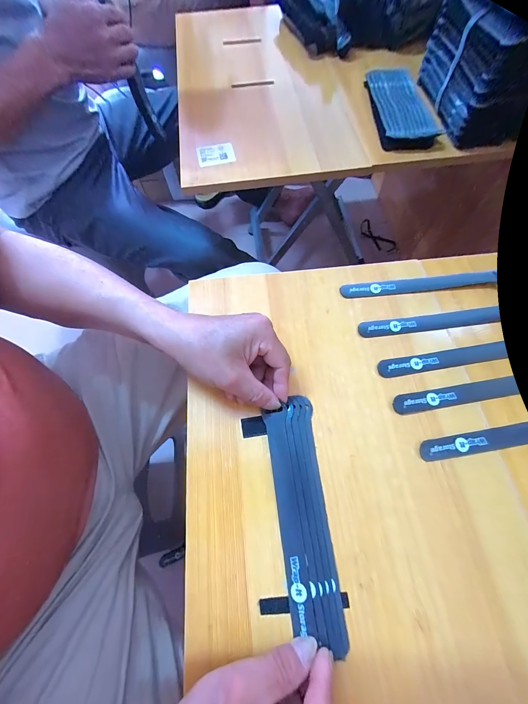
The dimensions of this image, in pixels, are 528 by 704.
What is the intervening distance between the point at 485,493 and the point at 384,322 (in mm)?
188

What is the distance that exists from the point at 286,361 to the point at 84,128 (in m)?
0.671

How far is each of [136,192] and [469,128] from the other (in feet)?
1.953

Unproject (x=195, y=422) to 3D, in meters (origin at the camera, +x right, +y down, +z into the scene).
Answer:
(-0.068, 0.070, 0.274)

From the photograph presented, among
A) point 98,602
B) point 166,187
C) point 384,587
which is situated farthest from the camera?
point 166,187

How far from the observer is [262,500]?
254mm

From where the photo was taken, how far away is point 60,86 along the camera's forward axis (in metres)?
0.470

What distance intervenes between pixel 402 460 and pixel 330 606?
0.134 meters

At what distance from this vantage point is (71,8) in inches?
16.54

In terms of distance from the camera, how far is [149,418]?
39.9 cm

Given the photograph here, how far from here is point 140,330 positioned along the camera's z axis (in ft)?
0.819

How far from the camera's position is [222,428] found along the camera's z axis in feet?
0.905

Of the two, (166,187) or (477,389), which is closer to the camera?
(477,389)

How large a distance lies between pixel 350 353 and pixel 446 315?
12.7cm

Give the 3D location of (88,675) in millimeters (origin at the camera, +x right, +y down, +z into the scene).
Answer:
(-167, 308, 261)

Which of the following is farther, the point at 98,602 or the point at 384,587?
the point at 98,602

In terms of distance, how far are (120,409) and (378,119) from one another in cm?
65.3

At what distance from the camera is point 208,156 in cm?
45.1

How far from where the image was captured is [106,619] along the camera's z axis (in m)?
0.294

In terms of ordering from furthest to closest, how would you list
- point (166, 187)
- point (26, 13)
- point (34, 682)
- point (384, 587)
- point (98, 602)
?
point (166, 187)
point (26, 13)
point (98, 602)
point (34, 682)
point (384, 587)

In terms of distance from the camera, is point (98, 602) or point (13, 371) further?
point (98, 602)

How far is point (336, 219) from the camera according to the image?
1.050 meters

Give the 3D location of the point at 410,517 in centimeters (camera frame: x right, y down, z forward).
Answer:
(13.0, 14.8, 24.5)
